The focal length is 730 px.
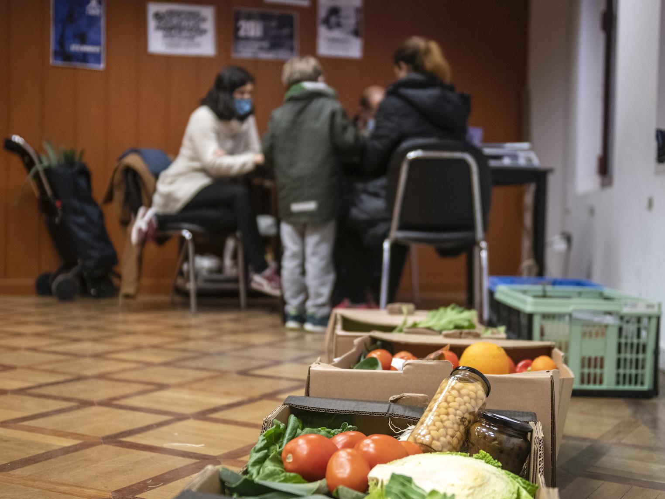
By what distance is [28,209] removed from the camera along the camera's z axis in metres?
4.78

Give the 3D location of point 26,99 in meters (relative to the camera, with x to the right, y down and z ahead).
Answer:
(-2.02, -0.99, 4.79)

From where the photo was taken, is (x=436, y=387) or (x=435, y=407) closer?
(x=435, y=407)

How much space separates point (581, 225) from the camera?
156 inches

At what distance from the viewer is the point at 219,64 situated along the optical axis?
5.00m

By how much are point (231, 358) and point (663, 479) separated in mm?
1566

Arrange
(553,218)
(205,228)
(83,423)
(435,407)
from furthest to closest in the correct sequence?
1. (553,218)
2. (205,228)
3. (83,423)
4. (435,407)

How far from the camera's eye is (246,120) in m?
4.02

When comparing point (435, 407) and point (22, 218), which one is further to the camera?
point (22, 218)

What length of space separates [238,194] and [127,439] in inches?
95.6

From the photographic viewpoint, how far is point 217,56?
4983mm

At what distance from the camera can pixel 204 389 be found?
2046mm

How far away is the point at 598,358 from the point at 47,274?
12.2 feet

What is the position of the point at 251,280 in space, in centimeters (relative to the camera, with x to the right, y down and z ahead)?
(-47, 18, 418)

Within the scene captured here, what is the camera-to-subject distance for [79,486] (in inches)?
47.7

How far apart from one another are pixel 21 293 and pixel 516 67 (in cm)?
378

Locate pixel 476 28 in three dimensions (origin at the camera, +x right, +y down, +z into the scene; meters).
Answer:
(1.04, -1.59, 5.22)

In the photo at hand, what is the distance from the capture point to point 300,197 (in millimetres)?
3295

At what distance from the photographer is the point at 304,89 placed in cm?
333

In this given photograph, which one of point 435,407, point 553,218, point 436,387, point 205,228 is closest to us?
point 435,407

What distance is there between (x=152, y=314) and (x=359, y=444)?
3102 millimetres

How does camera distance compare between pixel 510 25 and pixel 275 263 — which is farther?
pixel 510 25

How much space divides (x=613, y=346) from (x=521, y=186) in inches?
130
